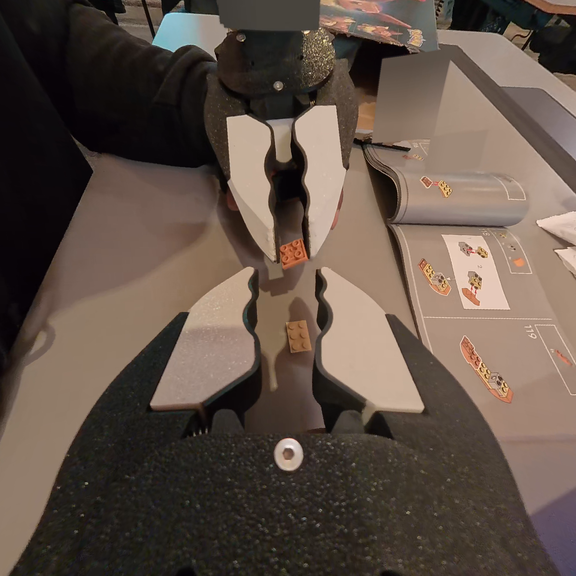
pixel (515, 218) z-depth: 23.7 cm.
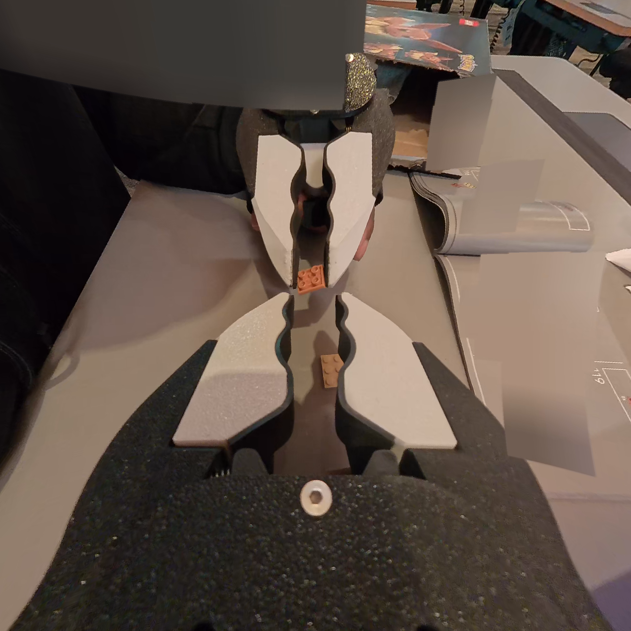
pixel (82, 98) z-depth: 25.1 cm.
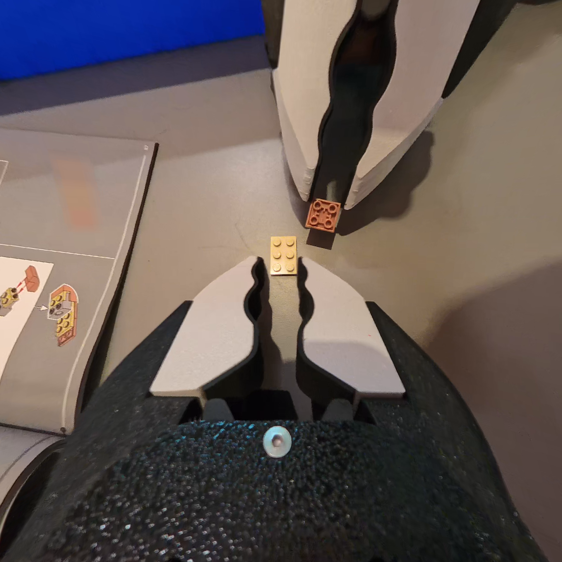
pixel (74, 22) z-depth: 15.3 cm.
